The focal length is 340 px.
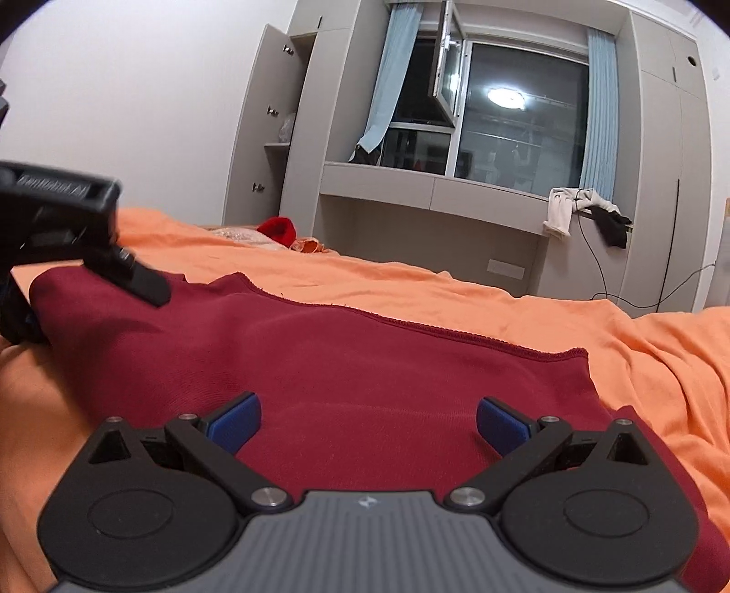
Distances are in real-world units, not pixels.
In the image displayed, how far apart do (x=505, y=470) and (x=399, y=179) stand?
1.893 m

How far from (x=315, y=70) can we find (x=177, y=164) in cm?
108.6

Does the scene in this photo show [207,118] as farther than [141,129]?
Yes

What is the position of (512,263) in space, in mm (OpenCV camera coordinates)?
(943, -374, 2087)

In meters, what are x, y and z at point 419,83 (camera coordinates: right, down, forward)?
(0.391, -1.866, 2.175)

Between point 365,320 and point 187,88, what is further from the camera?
point 187,88

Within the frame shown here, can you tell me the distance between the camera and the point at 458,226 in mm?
2155

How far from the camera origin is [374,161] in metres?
2.076

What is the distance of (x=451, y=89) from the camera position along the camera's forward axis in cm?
195.4

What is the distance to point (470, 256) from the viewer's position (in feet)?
7.149

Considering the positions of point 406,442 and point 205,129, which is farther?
point 205,129

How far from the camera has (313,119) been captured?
1850 millimetres

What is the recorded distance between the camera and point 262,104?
73.92 inches

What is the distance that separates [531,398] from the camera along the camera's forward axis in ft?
0.751

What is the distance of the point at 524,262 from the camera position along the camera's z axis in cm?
205.7

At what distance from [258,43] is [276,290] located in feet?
7.324

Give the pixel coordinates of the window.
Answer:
(516,123)

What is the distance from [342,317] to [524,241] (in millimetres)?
2083
